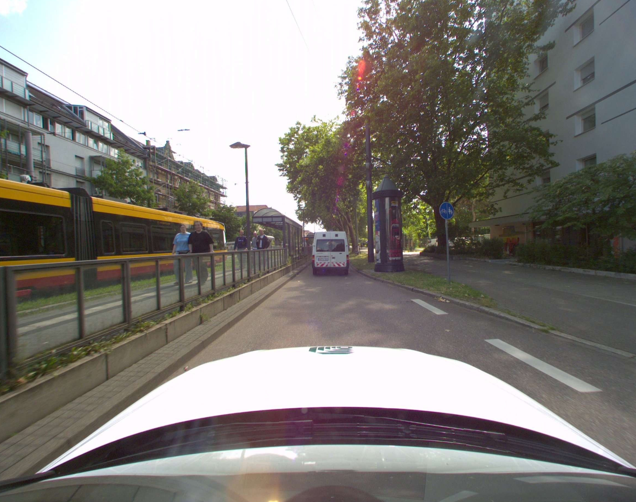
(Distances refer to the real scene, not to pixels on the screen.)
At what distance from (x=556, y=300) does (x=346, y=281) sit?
22.3 feet

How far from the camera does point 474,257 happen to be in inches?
697

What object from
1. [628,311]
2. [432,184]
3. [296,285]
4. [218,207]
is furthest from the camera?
[218,207]

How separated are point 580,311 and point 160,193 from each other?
5075cm

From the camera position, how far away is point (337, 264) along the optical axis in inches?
519

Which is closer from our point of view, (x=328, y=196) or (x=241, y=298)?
(x=241, y=298)

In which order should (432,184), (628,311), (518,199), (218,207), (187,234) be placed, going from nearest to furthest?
(628,311) → (187,234) → (432,184) → (518,199) → (218,207)

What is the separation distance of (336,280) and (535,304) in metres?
7.11

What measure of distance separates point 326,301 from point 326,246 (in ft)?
28.0

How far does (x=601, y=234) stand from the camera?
8463mm

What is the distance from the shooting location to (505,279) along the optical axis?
9.26 metres

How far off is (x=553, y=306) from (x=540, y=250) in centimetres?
752

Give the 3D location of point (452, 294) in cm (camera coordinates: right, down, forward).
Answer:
(368, 116, 714)

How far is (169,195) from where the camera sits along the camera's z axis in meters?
46.9

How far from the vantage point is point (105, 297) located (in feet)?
26.4

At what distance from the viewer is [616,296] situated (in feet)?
20.2

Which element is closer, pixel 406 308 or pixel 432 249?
pixel 406 308

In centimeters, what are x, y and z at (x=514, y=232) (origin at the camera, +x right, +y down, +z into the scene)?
(1667, -153, 2188)

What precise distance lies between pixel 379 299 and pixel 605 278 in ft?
25.9

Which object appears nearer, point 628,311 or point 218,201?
point 628,311

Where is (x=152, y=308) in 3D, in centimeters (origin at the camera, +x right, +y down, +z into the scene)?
(-235, 81, 391)

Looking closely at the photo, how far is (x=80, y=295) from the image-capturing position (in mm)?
2848

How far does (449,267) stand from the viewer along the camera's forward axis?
1388cm
